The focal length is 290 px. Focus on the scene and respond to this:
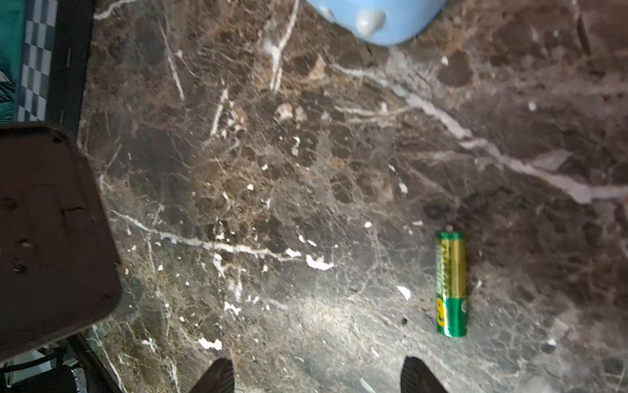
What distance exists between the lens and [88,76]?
0.388 metres

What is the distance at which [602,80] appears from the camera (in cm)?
12.1

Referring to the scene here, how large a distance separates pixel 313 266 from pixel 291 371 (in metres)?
0.075

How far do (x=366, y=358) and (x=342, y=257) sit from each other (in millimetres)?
58

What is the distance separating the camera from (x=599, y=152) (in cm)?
12.1

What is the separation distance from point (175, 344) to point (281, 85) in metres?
0.247

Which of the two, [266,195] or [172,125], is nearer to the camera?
[266,195]

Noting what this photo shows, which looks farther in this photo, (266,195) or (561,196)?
(266,195)

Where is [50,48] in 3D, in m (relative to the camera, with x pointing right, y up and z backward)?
(-0.323, 0.168, -0.359)

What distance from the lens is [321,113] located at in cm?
19.4

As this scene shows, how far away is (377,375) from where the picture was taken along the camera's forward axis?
17.0 cm

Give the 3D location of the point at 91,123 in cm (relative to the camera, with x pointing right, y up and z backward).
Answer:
(-29.2, 8.9, -38.2)

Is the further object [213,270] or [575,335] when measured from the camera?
[213,270]

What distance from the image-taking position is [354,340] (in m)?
0.178

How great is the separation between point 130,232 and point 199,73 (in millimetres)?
186

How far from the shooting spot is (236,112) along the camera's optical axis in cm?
23.7

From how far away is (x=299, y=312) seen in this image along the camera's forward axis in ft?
0.659

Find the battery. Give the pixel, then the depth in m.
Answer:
[450, 283], 0.138 m
